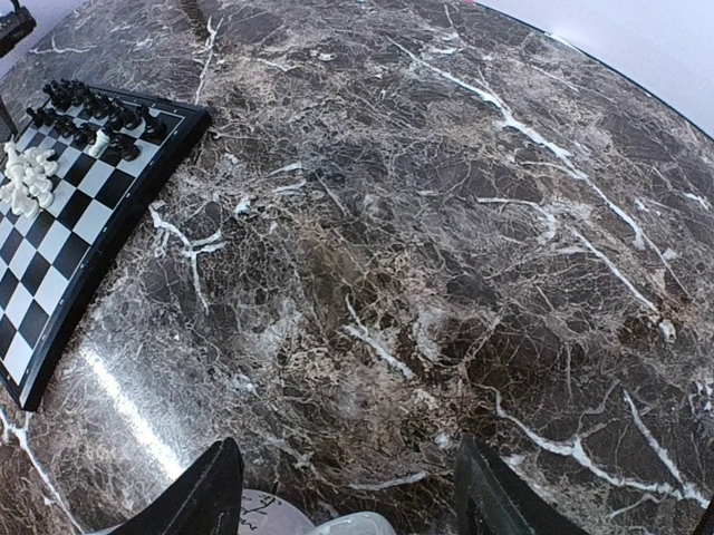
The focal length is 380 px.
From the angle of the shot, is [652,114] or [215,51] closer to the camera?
[652,114]

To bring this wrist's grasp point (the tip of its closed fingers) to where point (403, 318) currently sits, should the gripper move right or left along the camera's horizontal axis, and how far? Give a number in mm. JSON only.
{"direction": "right", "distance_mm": 32}

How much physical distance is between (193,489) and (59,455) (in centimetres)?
24.3

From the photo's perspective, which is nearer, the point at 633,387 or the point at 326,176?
the point at 633,387

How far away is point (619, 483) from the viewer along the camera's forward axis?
16.0 centimetres

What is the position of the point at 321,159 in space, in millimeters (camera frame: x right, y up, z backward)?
(-18, 77, -264)

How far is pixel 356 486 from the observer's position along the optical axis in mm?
184

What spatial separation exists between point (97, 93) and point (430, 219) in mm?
364

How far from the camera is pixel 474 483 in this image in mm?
81

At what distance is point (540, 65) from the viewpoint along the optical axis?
0.281 metres

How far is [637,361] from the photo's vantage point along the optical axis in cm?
18.5

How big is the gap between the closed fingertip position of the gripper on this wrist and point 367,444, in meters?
0.108

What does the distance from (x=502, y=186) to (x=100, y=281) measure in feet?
0.984

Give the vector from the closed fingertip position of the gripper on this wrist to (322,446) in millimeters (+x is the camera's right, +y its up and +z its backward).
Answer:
(-13, -46, -101)

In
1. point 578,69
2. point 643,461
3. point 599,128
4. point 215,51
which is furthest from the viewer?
point 215,51

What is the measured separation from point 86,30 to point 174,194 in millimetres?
477

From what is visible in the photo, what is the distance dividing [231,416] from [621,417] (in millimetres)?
233

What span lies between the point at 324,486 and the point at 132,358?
0.150 m

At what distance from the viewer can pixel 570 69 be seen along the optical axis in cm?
27.6

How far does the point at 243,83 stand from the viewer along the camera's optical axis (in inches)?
12.21

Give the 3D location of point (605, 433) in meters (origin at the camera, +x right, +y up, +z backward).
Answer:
(0.151, -0.096, -0.174)

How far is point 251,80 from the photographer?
0.310 metres

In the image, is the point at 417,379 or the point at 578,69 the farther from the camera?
the point at 578,69

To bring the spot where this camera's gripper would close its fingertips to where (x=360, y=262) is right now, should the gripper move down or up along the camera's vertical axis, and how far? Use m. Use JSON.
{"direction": "up", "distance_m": 0.056}

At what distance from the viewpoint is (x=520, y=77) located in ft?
0.906

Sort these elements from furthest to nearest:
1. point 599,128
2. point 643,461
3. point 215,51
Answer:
point 215,51
point 599,128
point 643,461

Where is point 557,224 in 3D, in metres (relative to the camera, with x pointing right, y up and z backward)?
(0.138, 0.029, -0.225)
